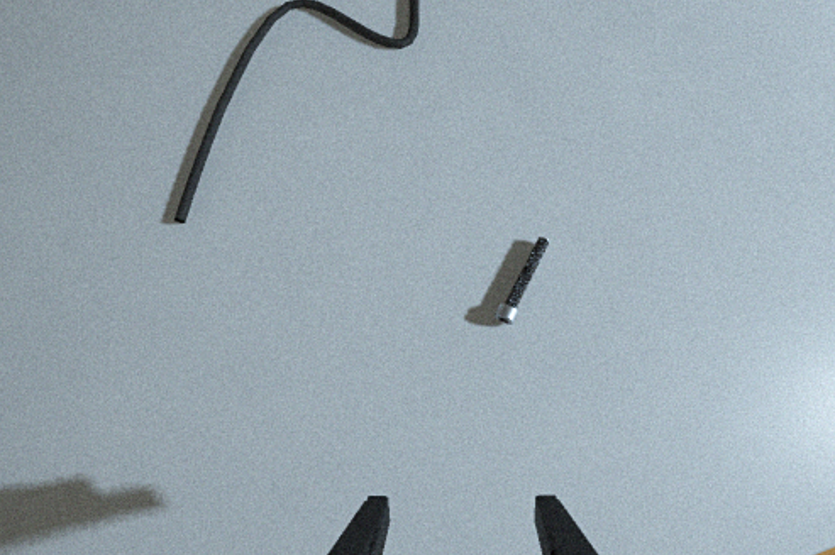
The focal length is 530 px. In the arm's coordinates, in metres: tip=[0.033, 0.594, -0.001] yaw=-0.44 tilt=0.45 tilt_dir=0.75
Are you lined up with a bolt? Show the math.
Bolt: at (514, 298)
Going straight down, the gripper lands at: (431, 491)
Offset right in the image ≈ 0.035 m
Offset up in the image ≈ 0.083 m
Image right, in the arm's axes = (cos(yaw), sin(yaw)) = (cos(-0.44), sin(-0.44)) = (0.905, -0.426)
Image up, in the arm's axes = (-sin(yaw), cos(yaw)) = (0.426, 0.905)
Move = offset right × image right + offset up × image up = 0.035 × (0.905, -0.426) + 0.083 × (0.426, 0.905) = (0.067, 0.060) m
New position = tip + move = (0.033, 0.594) + (0.067, 0.060) = (0.100, 0.654) m
Length of the move = √(0.067² + 0.060²) = 0.090 m
Lined up (within 0.02 m)? 0.090 ≥ 0.02, so no
